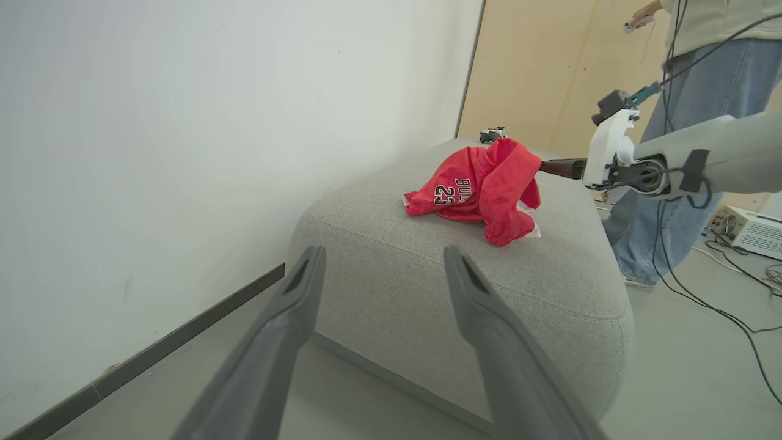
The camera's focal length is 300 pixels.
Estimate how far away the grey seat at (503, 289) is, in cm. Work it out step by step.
Real size ≈ 52.8 cm
Edge pixels: (303, 215), (633, 338)
Apparent size = √((633 − 303)² + (338 − 215)²) = 352 px
Depth = focal length × real size ÷ apparent size = 300 × 52.8 ÷ 352 = 45.0 cm
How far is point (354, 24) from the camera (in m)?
0.826
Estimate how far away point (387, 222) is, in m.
0.499
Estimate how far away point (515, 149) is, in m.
0.423
